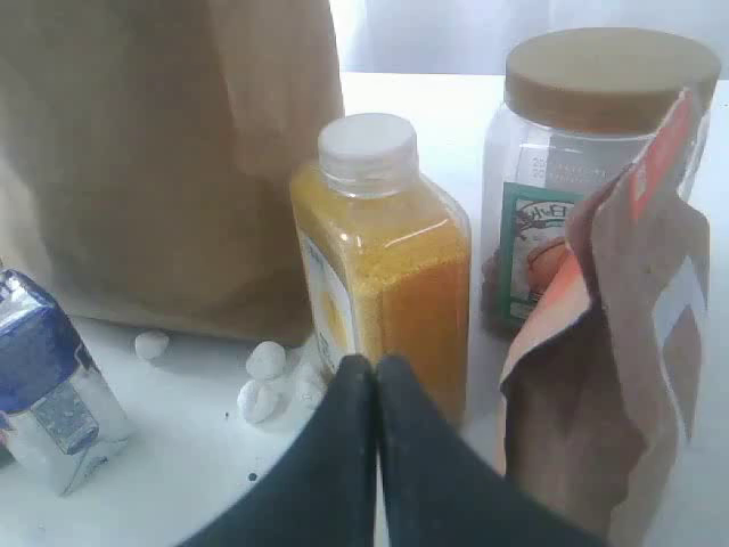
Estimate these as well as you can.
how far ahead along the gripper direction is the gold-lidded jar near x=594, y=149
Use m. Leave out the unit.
0.145

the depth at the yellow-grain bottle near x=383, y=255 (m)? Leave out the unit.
0.215

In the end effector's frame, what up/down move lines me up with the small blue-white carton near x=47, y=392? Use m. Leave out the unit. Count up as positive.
-0.074

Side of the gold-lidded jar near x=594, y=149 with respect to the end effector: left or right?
right

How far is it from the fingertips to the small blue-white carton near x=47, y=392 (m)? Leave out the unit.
0.197

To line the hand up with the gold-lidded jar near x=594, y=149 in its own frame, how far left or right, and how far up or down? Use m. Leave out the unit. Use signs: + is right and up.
0.101, 0.028

